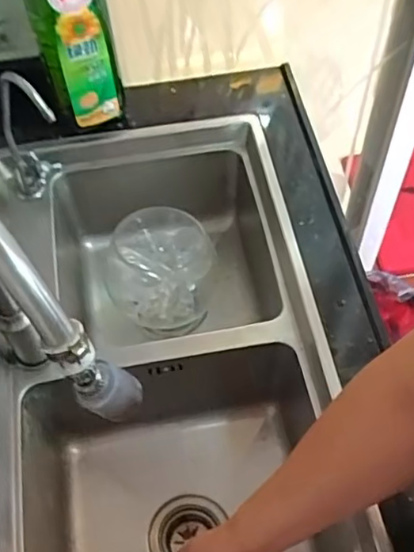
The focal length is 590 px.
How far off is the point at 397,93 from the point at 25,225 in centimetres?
67.8

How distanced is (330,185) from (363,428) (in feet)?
2.93

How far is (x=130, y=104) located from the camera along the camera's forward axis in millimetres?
904

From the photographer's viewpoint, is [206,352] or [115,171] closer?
[206,352]

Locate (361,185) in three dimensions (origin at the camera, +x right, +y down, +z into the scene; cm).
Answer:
(33.2, -18.8, 129.6)

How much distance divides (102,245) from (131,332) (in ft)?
0.52

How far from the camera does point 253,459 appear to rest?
0.81 m

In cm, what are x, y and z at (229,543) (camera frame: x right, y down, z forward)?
(2.1, 25.2, 52.9)

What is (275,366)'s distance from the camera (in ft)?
2.46

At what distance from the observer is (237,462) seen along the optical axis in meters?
0.81

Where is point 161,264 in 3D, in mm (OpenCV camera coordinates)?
(-63, -14, 836)

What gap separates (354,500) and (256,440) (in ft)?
1.16

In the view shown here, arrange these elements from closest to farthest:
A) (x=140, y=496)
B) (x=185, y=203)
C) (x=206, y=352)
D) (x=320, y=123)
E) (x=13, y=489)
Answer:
(x=13, y=489) → (x=206, y=352) → (x=140, y=496) → (x=185, y=203) → (x=320, y=123)

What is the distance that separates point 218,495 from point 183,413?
0.416 ft

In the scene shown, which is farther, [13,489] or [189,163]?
[189,163]

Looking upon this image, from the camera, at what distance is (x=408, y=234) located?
5.678ft

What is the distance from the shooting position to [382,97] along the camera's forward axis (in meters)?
1.10

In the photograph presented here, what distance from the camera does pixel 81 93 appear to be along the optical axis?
0.83m

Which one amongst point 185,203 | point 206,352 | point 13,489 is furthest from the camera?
point 185,203

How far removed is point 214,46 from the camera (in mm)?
1075

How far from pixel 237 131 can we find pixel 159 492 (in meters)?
0.53

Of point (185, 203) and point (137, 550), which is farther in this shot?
point (185, 203)

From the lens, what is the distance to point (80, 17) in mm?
758
